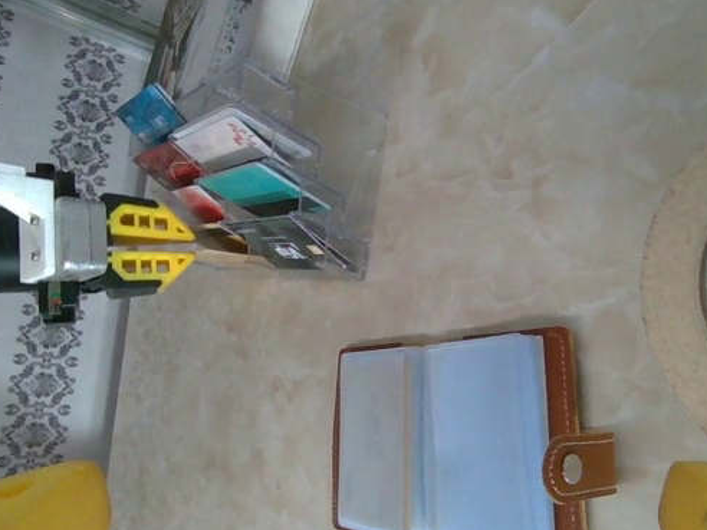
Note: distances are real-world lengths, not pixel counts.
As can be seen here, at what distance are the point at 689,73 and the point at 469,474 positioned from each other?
18.7cm

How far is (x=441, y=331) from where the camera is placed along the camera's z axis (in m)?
0.289

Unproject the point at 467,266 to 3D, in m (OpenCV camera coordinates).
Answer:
(0.057, 0.001, 0.282)

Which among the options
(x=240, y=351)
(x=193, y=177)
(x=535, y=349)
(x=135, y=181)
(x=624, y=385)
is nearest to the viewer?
(x=624, y=385)

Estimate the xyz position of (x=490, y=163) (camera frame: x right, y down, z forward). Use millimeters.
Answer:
(69, -51, 282)

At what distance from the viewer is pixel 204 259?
45.0cm

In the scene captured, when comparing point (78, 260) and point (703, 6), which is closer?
point (703, 6)

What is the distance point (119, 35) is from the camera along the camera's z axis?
0.782 meters

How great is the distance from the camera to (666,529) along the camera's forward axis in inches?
3.53

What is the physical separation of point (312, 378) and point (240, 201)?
0.411 feet

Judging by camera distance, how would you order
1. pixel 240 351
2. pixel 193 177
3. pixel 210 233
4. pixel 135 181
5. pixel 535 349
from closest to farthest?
pixel 535 349
pixel 193 177
pixel 210 233
pixel 240 351
pixel 135 181

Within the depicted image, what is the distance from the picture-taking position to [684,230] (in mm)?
167

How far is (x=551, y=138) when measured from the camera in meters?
0.256

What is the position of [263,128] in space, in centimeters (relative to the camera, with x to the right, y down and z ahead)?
(-4.9, -7.5, 31.6)

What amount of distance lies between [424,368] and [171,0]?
1.801 ft

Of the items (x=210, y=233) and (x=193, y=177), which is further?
(x=210, y=233)

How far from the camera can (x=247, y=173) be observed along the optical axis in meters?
0.342

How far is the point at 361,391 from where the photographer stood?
313 mm

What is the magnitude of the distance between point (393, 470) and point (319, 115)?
25.8cm

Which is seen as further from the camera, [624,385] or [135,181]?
[135,181]

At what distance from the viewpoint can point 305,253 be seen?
360mm

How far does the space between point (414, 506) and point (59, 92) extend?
28.21 inches

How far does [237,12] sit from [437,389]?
36.5 centimetres
